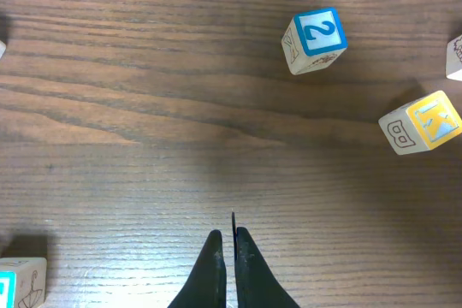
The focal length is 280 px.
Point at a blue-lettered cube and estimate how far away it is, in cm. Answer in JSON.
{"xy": [3, 283], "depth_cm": 14.8}
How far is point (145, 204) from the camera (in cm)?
18.7
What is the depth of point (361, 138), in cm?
20.1
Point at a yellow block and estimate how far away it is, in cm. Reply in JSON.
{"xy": [433, 115], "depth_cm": 17.4}
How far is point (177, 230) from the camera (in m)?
0.186
